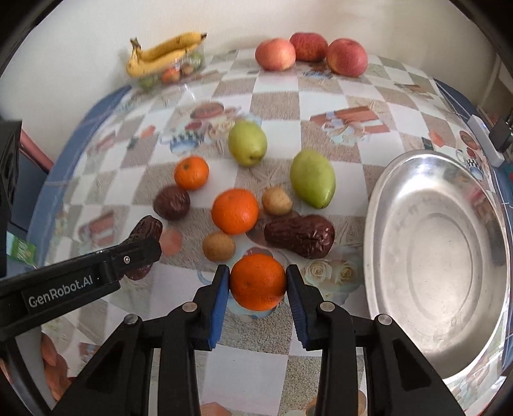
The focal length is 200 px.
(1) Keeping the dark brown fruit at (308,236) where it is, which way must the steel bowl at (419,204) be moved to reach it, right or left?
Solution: left
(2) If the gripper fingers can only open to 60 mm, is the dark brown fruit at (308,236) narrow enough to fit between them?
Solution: yes
